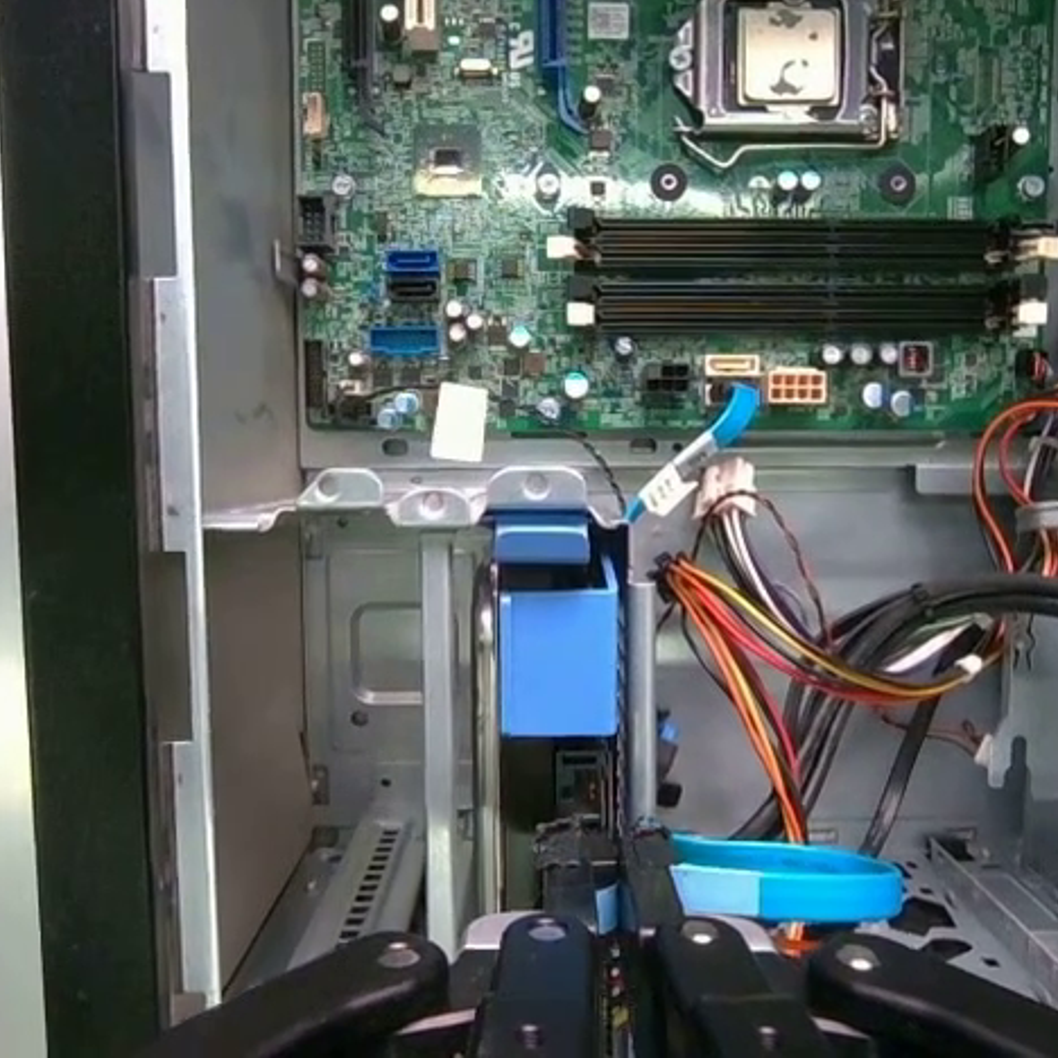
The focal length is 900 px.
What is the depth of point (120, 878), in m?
0.15
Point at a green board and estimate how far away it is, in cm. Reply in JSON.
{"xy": [616, 172], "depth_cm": 29.7}
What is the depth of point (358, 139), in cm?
29.5
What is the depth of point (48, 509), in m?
0.14
